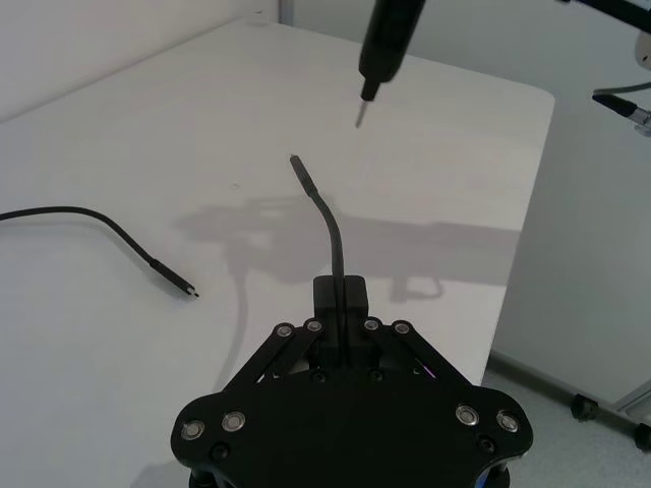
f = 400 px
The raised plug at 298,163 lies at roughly 0.41 meters from the camera.
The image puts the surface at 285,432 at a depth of 0.09 meters.
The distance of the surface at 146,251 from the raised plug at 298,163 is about 0.18 meters.
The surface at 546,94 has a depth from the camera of 0.63 meters.
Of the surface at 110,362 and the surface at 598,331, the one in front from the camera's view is the surface at 110,362.
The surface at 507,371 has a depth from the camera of 1.07 meters.
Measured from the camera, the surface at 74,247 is 0.30 meters away.
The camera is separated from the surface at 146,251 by 0.31 meters.
